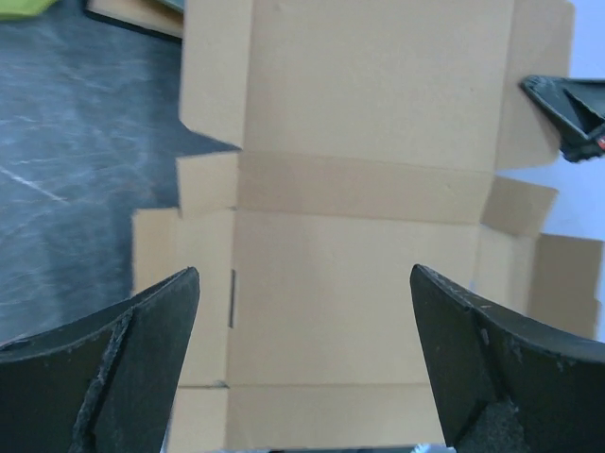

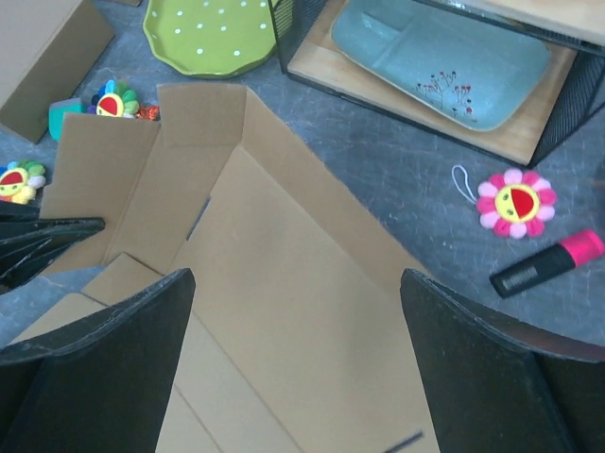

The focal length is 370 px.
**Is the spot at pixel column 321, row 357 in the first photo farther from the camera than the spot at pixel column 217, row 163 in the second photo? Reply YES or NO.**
YES.

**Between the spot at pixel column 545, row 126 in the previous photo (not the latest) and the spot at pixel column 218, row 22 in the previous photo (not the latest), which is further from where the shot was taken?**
spot at pixel column 545, row 126 in the previous photo (not the latest)

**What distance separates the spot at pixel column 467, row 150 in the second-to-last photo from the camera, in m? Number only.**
0.362

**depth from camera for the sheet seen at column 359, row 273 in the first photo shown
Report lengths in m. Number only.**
0.368

